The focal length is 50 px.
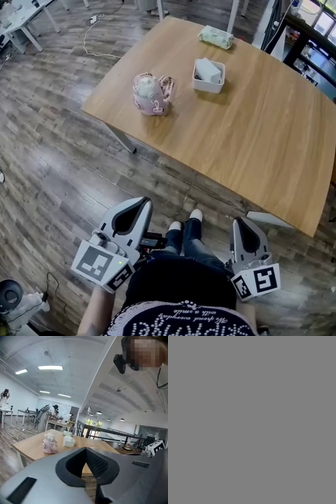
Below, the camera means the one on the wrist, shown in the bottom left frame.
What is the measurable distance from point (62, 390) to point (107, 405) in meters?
5.02

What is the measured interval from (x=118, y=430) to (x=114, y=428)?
497mm

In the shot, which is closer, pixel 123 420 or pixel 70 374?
pixel 70 374

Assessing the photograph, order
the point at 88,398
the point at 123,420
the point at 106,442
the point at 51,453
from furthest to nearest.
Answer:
the point at 123,420, the point at 88,398, the point at 106,442, the point at 51,453

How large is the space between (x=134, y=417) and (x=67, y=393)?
7999mm

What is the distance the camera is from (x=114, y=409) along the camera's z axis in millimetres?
5602

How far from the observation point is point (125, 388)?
2.10 m

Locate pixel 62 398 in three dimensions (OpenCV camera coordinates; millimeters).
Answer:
(-2353, -2325, 5294)

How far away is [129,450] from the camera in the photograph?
0.76 m

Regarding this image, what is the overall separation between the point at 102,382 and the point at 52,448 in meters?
3.75

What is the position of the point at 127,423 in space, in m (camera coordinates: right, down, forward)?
(5.028, 0.386, 4.991)

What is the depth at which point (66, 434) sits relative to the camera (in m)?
0.85

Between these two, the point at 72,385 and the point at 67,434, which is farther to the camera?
the point at 72,385

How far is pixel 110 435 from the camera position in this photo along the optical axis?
576.7 centimetres

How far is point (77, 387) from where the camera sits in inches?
162.63

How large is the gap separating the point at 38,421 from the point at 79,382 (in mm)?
4461

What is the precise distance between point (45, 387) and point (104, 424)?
8.07 metres

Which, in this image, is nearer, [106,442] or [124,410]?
[106,442]

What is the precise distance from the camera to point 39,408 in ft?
16.02

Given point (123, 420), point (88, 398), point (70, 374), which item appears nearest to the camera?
point (88, 398)

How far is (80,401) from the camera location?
215.77 inches

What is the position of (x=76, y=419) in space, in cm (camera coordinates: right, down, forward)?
(-76.0, -9.4, 556.4)

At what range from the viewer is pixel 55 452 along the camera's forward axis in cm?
35.5
